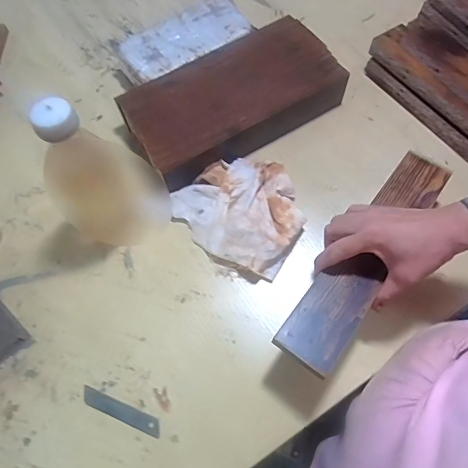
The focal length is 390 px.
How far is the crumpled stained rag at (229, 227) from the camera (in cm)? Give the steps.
Edges: (173, 217), (305, 218)
Actual size ≈ 17.5 cm
Apparent size = √((305 - 173)² + (218 - 217)²) = 132 px
Distance from the camera = focal length × actual size / apparent size = 390 × 17.5 / 132 = 51.7 cm
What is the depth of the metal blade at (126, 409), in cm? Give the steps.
Edges: (83, 393), (160, 430)
Actual size ≈ 9.5 cm
Apparent size = √((160 - 83)² + (430 - 393)²) = 85 px
Distance from the camera = focal length × actual size / apparent size = 390 × 9.5 / 85 = 43.6 cm
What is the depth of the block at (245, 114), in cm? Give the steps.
Edges: (141, 146), (330, 51)
Actual size ≈ 31.5 cm
Apparent size = √((330 - 141)² + (146 - 51)²) = 212 px
Distance from the camera = focal length × actual size / apparent size = 390 × 31.5 / 212 = 57.9 cm
